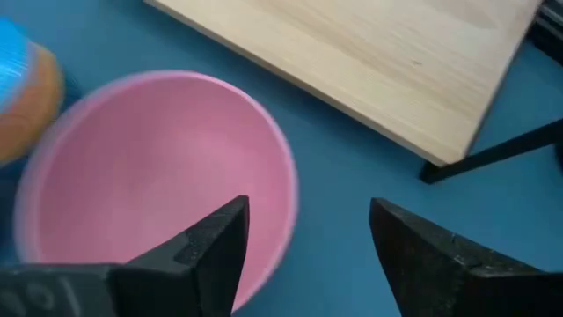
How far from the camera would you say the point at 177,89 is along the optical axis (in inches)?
7.17

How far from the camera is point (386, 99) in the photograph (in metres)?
0.217

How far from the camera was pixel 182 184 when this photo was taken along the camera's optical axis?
0.688 feet

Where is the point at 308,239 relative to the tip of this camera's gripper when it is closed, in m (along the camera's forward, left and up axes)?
(0.107, -0.008, -0.042)

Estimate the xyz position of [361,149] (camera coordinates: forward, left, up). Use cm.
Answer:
(23.9, -6.6, 0.9)

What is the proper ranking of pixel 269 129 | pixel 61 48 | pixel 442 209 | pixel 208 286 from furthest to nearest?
pixel 61 48 → pixel 442 209 → pixel 269 129 → pixel 208 286

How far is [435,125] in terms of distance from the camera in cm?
20.8

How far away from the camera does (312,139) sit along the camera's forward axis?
242 millimetres

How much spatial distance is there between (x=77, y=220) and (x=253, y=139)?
0.116 metres

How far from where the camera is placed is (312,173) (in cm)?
23.3

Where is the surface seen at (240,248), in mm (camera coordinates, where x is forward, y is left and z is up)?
(89, 13, -28)

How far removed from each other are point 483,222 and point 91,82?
360mm

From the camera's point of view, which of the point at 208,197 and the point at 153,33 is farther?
the point at 153,33

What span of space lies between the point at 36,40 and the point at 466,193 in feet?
1.394

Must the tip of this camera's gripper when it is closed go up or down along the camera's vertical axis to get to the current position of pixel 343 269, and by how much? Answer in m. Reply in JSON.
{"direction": "down", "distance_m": 0.062}

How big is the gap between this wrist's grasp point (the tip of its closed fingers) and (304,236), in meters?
0.115

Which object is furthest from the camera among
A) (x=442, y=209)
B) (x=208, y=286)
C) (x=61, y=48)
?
(x=61, y=48)

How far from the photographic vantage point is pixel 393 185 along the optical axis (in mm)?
228

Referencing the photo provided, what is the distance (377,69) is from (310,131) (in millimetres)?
73

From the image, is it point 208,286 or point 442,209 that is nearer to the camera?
point 208,286

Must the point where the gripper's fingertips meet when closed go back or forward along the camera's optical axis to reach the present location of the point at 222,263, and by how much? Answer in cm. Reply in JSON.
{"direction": "back", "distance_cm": 3.6}

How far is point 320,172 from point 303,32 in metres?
0.117

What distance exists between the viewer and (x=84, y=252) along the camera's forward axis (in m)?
0.165

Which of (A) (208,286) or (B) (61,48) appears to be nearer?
(A) (208,286)

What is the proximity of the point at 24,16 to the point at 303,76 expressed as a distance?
1.000 feet

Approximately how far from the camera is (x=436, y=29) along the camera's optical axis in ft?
0.780

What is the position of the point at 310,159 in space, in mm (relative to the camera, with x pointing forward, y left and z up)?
(237, -23, 0)
